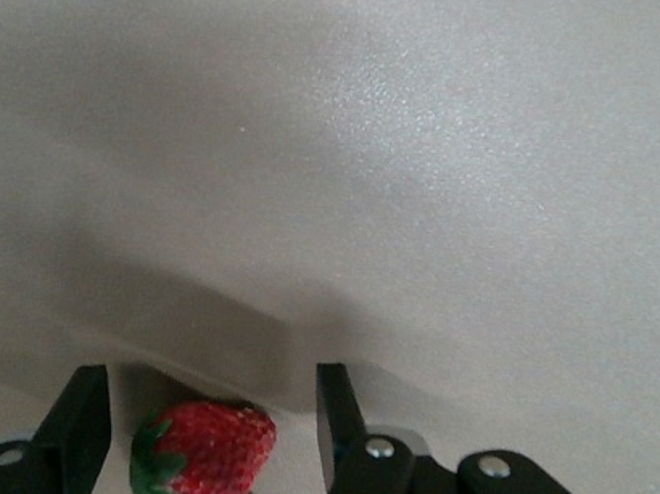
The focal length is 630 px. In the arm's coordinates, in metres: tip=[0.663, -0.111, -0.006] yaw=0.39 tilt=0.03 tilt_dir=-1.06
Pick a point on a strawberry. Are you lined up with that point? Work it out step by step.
Strawberry: at (203, 457)
Going straight down, the gripper lands at: (214, 412)
Offset right in the picture ≈ -0.003 m
Offset up in the picture ≈ -0.004 m
Picture right, in the arm's axes = (cos(yaw), sin(yaw)) = (cos(0.39), sin(0.39)) = (0.925, 0.380)
Picture up, in the arm's axes = (-sin(yaw), cos(yaw)) = (-0.380, 0.925)
Move = offset right × picture right + offset up × picture up = -0.003 × (0.925, 0.380) + (-0.004) × (-0.380, 0.925) = (-0.001, -0.005) m
New position = tip + move = (0.663, -0.111) + (-0.001, -0.005) = (0.662, -0.116) m
Distance to move = √((-0.001)² + (-0.005)²) = 0.005 m
Lined up (within 0.02 m)? 0.005 < 0.02, so yes
